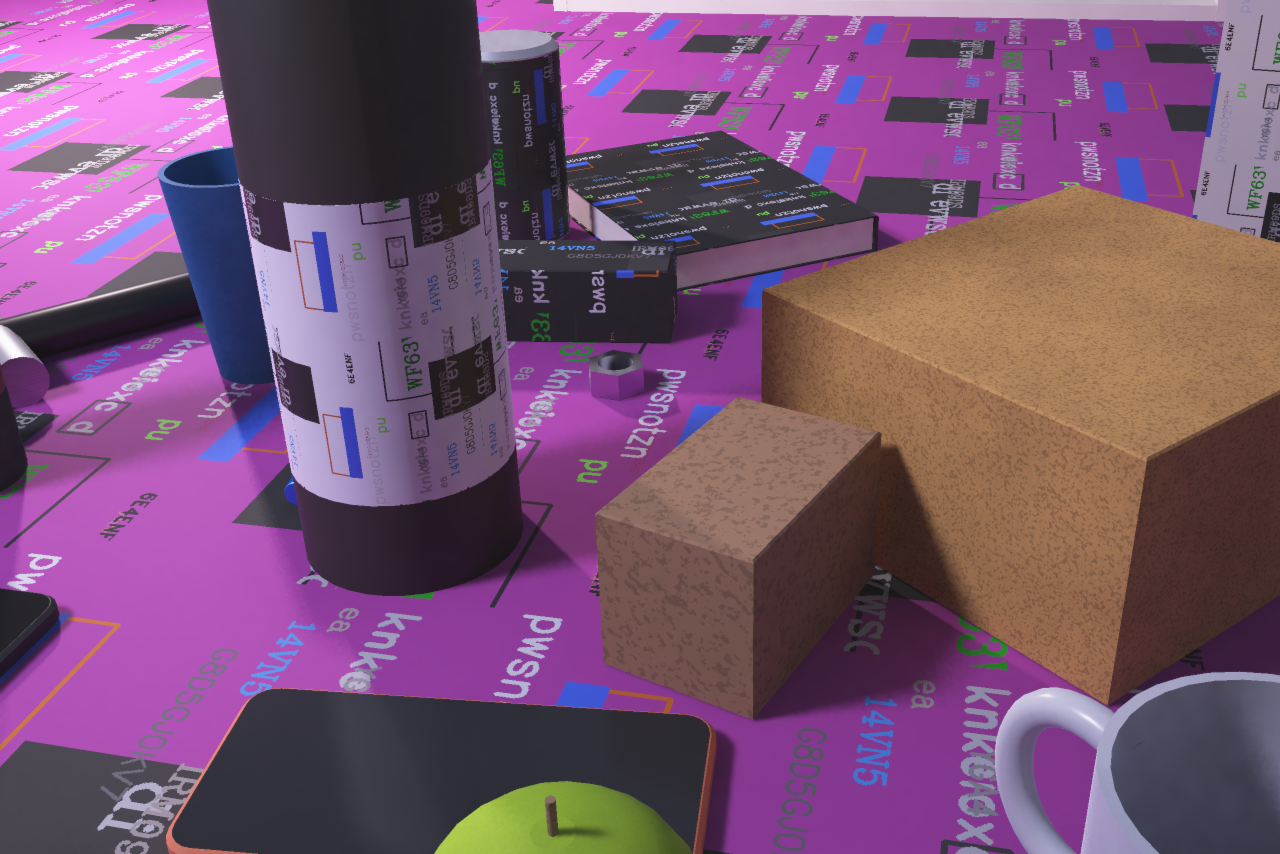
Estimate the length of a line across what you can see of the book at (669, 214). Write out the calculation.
Actual size ≈ 15.4 cm
Endpoints: (584, 229), (829, 189)
Size in the image = √((829 − 584)² + (229 − 189)²) = 248 px
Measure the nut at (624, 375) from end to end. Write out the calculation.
Actual size ≈ 2.6 cm
Endpoints: (589, 375), (643, 375)
Size in the image = 643 − 589 = 54 px
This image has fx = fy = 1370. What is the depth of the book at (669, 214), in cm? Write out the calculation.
Distance = focal length × actual size / size in the image = 1370 × 15.4 / 248 = 85.1 cm
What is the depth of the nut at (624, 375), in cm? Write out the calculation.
Distance = focal length × actual size / size in the image = 1370 × 2.6 / 54 = 66.0 cm
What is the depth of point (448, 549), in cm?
51.5
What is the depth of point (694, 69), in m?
1.226
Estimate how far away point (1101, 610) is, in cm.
43.7
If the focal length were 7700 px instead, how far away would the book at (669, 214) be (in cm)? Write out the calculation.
Distance = focal length × actual size / size in the image = 7700 × 15.4 / 248 = 478.1 cm
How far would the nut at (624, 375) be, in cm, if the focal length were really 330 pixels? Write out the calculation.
Distance = focal length × actual size / size in the image = 330 × 2.6 / 54 = 15.9 cm
